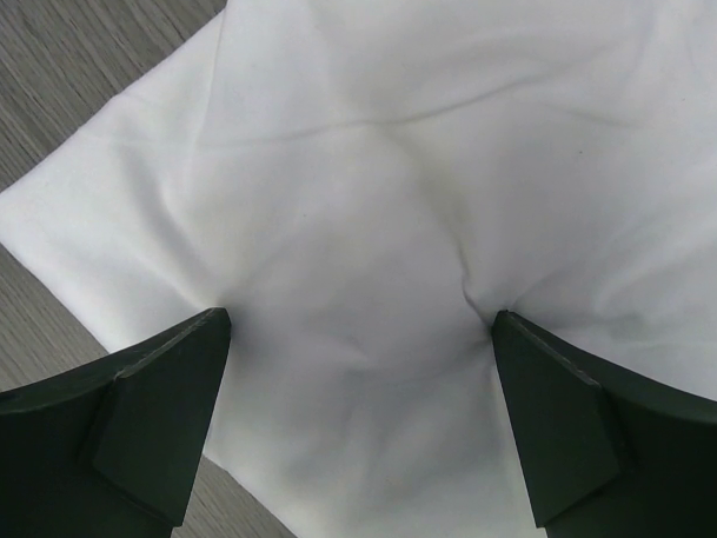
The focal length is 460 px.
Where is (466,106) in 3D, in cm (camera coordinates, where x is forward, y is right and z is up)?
(12.6, 3.0, 4.5)

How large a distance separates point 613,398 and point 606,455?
0.010 metres

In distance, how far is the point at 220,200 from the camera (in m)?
0.135

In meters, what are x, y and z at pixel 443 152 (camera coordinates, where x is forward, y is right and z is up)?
(0.128, 0.024, 0.033)

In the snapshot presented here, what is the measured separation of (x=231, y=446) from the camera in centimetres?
15.5

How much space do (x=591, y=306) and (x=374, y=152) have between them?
77 millimetres

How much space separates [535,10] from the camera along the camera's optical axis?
0.390 ft

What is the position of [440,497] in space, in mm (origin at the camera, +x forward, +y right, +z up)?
(152, 27, -76)

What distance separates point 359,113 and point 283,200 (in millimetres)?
33

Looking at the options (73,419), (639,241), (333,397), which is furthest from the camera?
(333,397)

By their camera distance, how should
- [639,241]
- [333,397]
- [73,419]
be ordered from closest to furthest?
[73,419], [639,241], [333,397]

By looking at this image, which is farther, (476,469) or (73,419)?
(476,469)

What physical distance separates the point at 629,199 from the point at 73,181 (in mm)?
160

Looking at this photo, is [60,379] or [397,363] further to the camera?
[397,363]

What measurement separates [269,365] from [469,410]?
6.5cm

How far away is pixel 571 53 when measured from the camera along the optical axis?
12.1 centimetres

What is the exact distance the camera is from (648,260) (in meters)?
0.127

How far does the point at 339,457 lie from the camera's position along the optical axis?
15.1cm

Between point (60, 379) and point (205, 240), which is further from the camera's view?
point (205, 240)

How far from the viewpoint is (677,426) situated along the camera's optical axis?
0.062m

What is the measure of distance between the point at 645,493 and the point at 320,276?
9.3 cm

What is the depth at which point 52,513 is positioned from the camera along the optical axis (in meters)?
0.071

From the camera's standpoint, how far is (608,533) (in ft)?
0.266
